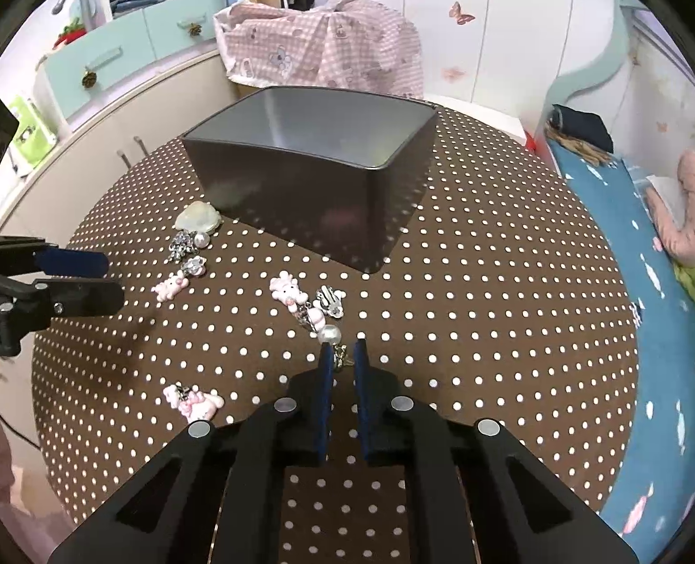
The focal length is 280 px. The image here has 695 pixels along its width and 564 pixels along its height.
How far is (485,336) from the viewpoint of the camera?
0.432 ft

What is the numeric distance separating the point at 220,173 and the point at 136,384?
139 mm

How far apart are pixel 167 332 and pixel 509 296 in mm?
205

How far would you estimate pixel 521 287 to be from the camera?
14.7cm

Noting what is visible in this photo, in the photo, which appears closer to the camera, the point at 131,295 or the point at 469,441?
the point at 469,441

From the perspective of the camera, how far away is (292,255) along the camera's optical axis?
0.17 meters

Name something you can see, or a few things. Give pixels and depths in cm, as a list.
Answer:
- grey metal box [311,177]: 11.8 cm

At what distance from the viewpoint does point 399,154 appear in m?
0.11

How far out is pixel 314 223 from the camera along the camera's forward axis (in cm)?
14.4

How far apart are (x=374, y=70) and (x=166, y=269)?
0.98m

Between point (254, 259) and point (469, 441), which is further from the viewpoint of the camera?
point (254, 259)

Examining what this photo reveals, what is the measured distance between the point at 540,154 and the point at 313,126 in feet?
4.30

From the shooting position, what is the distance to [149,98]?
53.1 centimetres

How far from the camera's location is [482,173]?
0.21 meters

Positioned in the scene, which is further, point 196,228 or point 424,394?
point 196,228

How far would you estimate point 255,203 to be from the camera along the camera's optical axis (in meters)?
0.16

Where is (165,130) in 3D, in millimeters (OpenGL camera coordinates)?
(-580, 491, -647)

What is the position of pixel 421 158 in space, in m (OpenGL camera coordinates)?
(0.042, 0.071, -0.144)
